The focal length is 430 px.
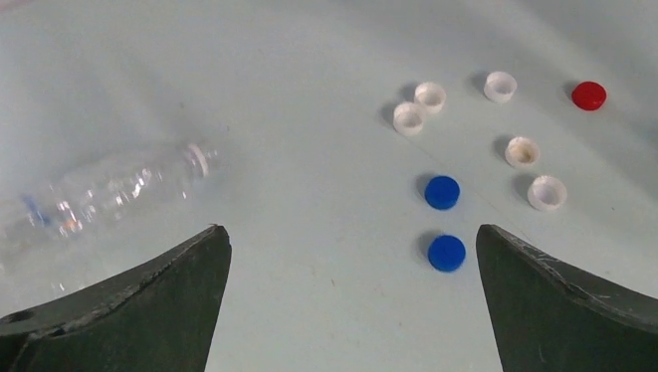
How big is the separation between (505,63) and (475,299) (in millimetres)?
269

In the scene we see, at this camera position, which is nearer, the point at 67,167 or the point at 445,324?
the point at 445,324

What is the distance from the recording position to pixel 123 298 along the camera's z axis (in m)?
0.087

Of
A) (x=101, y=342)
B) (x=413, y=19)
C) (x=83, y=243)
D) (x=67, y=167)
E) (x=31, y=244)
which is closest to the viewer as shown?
(x=101, y=342)

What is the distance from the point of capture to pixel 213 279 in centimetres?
13.6

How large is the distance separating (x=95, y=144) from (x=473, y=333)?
37.8 centimetres

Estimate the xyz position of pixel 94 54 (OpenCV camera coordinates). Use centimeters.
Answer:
(-25.2, -14.2, 47.4)

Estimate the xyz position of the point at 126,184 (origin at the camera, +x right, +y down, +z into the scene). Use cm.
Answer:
(-15.7, -0.1, 34.5)

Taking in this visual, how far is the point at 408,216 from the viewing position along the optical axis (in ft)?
1.226

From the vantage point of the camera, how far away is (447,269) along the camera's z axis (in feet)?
1.132

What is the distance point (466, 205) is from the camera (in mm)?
378

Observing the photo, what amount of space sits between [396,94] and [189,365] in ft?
1.210

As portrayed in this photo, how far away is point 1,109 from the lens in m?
0.439

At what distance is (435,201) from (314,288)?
0.424ft

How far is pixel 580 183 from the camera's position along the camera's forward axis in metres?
0.386

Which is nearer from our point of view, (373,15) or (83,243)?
(83,243)

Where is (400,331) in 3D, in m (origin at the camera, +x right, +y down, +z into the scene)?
(0.056, 0.113, 0.328)

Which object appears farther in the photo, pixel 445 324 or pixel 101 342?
pixel 445 324

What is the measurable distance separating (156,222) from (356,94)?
8.87 inches

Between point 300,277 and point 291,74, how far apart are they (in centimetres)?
21.9

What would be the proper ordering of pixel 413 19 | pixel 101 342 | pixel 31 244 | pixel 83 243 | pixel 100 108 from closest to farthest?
pixel 101 342 → pixel 31 244 → pixel 83 243 → pixel 100 108 → pixel 413 19

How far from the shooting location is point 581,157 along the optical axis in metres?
0.399

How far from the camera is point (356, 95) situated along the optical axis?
439 millimetres
